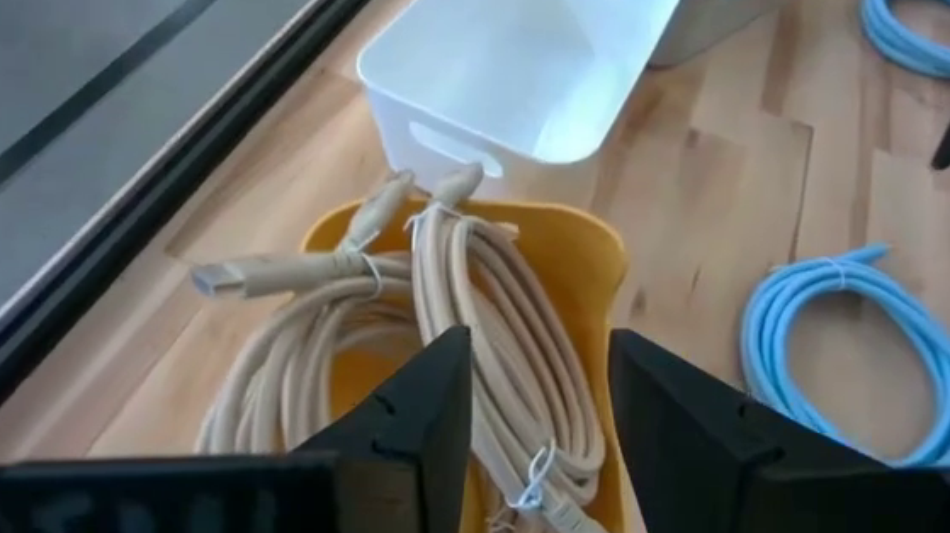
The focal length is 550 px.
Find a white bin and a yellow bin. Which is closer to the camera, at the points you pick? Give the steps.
White bin: pixel (500, 70), depth ≈ 41.1 cm
Yellow bin: pixel (568, 243), depth ≈ 26.8 cm
Comparison: 26.8 < 41.1
Closer: yellow bin
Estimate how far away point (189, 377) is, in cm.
28.6
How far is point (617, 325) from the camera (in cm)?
31.8
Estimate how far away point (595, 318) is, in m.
0.271
